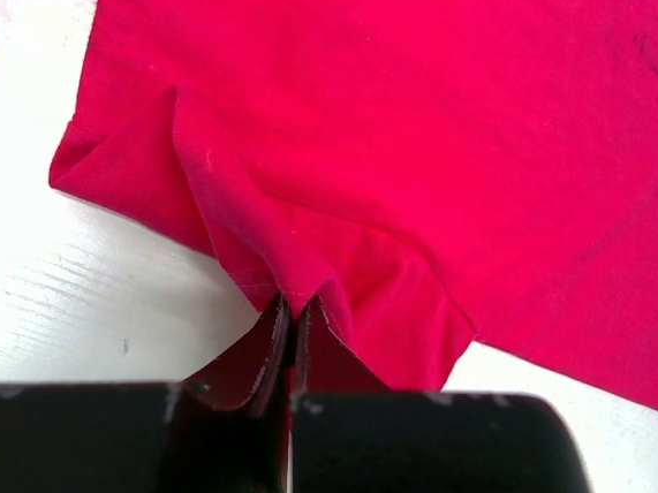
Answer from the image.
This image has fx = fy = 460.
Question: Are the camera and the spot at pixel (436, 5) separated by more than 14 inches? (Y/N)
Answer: N

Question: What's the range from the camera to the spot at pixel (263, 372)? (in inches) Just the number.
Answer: 3.2

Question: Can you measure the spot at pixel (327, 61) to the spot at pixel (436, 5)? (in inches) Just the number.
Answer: 2.4

